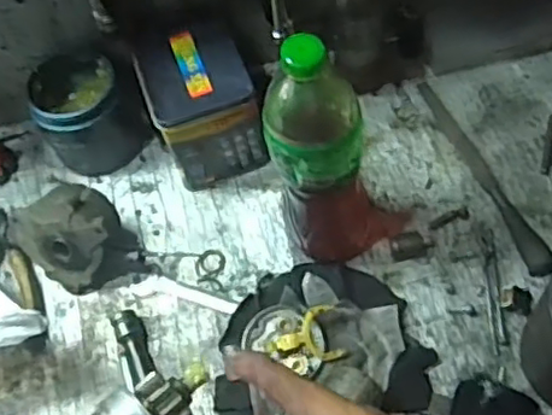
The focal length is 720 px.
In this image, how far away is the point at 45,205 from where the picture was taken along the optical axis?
690 millimetres

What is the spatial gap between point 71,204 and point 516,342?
0.42 metres

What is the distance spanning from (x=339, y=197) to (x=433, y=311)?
0.468 feet

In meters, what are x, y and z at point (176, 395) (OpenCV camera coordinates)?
(-0.050, 0.095, 0.386)

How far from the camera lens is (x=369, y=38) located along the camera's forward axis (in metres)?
0.74

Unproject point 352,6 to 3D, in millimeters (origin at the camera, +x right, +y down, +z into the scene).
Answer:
(77, -202, 710)

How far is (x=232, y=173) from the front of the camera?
75.8 centimetres

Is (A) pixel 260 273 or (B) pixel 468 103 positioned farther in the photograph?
(B) pixel 468 103

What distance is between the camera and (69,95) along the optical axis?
782mm

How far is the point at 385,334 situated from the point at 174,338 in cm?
19.6

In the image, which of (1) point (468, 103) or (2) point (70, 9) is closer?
(2) point (70, 9)

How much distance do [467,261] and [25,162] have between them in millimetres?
475

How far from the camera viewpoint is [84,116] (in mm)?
726

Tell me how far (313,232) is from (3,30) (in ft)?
1.16

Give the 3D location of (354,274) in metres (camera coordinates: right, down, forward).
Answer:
(0.078, 0.065, 0.711)

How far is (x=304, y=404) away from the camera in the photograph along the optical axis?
0.41 metres

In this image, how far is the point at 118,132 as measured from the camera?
0.75 m

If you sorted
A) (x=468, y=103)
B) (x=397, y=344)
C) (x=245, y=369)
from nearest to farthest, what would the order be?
(x=245, y=369)
(x=397, y=344)
(x=468, y=103)

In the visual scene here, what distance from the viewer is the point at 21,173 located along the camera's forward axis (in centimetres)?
80.0

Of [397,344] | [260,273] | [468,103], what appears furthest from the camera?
[468,103]

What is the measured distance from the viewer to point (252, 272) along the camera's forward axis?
2.352 ft

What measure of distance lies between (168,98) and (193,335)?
8.67 inches
